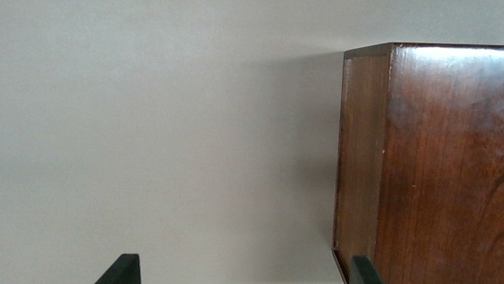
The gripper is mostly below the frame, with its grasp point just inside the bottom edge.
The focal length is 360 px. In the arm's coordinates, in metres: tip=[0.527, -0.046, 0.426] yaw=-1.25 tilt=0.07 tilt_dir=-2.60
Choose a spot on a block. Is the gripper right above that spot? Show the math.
Block: pixel (447, 190)
Where the gripper would land: (257, 135)
Error right in the image ~ 0.214 m
Error up in the image ~ -0.035 m
Image right, in the arm's axes = (cos(yaw), sin(yaw)) = (cos(-1.25), sin(-1.25)) = (0.315, -0.949)
Image up, in the arm's axes = (-sin(yaw), cos(yaw)) = (0.949, 0.315)
Move = error right * image right + error up * image up = 0.214 * (0.315, -0.949) + (-0.035) * (0.949, 0.315) = (0.034, -0.214) m
Goal = tip + move = (0.527, -0.046) + (0.034, -0.214) = (0.561, -0.260) m
Length of the move = sqrt(0.034**2 + (-0.214)**2) = 0.217 m
Lined up (within 0.02 m)? 0.217 >= 0.02, so no
